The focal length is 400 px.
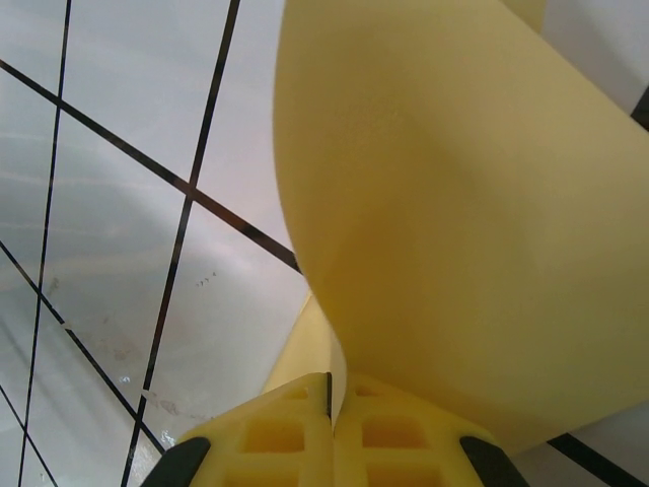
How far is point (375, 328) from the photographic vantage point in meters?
0.088

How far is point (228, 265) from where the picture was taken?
12.1 centimetres

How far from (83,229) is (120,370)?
6.3 cm

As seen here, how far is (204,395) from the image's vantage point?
0.134 metres

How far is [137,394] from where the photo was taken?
160mm

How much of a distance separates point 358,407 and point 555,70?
6.6 centimetres

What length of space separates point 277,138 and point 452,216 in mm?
50

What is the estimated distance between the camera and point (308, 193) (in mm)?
98

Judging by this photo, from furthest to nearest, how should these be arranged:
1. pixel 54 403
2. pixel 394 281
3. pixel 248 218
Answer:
pixel 54 403, pixel 248 218, pixel 394 281

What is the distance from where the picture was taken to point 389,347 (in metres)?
0.087

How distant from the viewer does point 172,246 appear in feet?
0.448

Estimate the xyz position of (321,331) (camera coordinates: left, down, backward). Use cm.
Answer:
(0.1, 2.1, -9.9)

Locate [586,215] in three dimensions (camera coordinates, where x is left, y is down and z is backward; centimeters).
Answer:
(-4.1, -0.5, -6.2)

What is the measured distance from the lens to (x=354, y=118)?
3.44 inches

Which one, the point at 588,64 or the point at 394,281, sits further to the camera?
the point at 394,281

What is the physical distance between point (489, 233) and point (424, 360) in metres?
0.030

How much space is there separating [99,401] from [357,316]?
15.2 centimetres

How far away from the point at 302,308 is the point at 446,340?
4.0cm

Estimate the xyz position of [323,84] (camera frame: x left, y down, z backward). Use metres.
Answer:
(0.000, -0.037, -0.091)

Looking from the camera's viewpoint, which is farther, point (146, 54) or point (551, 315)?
point (146, 54)

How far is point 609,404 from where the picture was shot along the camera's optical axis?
68 millimetres

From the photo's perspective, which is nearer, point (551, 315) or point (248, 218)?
point (551, 315)

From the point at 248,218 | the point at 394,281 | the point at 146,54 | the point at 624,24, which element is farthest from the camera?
the point at 146,54
